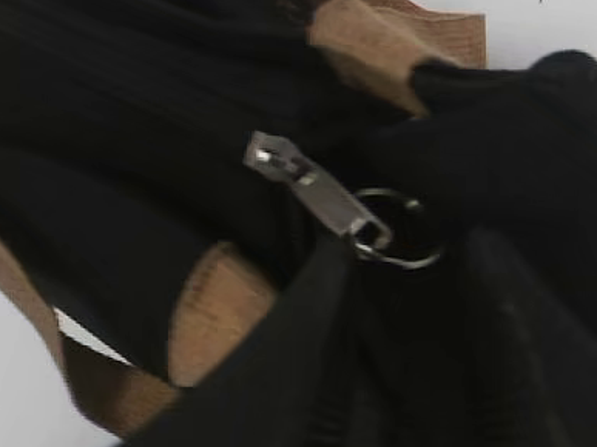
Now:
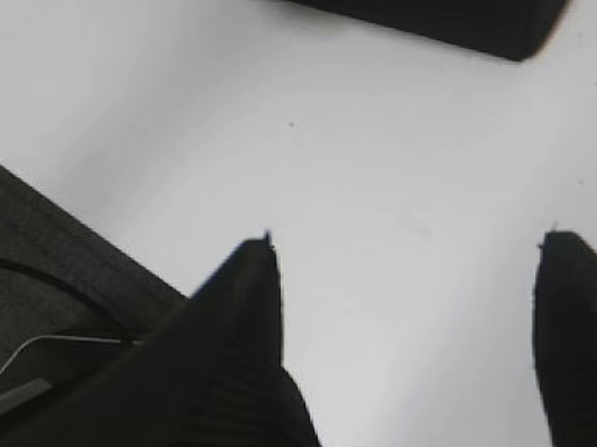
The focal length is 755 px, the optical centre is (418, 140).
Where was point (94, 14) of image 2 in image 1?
[17, 372]
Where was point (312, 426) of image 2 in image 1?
out of view
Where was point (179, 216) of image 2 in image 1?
out of view
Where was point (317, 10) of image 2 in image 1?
hidden
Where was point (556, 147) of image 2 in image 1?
out of view
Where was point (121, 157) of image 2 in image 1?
out of view
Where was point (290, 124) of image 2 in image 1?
out of view
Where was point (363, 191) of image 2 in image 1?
out of view
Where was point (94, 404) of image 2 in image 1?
on the gripper
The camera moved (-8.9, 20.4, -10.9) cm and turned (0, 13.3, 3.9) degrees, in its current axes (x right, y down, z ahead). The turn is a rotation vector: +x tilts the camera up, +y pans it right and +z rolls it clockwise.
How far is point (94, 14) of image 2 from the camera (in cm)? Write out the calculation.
Same point in image 1: (17, 372)
Lens distortion: small
Corrected for the turn = (17, 372) rotated by (0, -13.3, -3.9) degrees = (-223, 450)
Parallax in y = 450 - 14 = 436 px
Pixels from centre = 450 - 140 = 310 px
Depth = (focal length × move down - pixels from centre × move ahead) / parallax = (755 × 20.4 - 310 × (-10.9)) / 436 = (15402 - (-3379)) / 436 = 18781 / 436 = 43.1 cm
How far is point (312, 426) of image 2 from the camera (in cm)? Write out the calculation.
Same point in image 1: out of view, so can't triangulate
Depth by eye ≈ 35.1 cm
